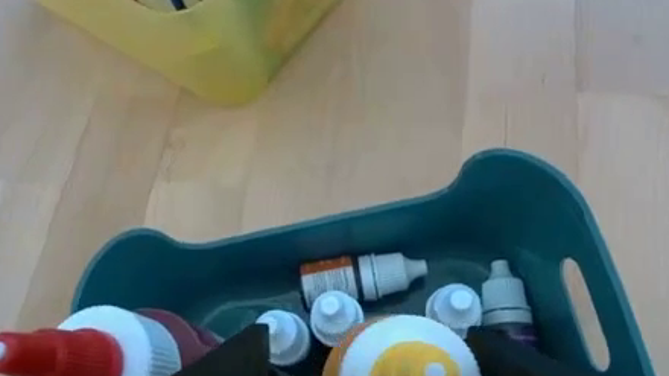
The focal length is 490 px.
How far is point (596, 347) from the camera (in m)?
0.177
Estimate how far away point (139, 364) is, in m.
0.101
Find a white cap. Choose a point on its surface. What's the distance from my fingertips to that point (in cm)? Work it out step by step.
Where the fingertips would meet: pixel (366, 347), depth ≈ 11.0 cm
White cap: pixel (288, 326), depth ≈ 15.4 cm
Ahead = object depth - fingertip depth = 15.4 - 11.0 = 4.4 cm
Right of the fingertips ≈ -2.0 cm
Down from the fingertips ≈ 0.1 cm
Straight-line distance = sqrt(ahead^2 + right^2 + down^2) = sqrt(4.4^2 + (-2.0)^2 + 0.1^2) = 4.8 cm
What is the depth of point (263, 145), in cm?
23.0
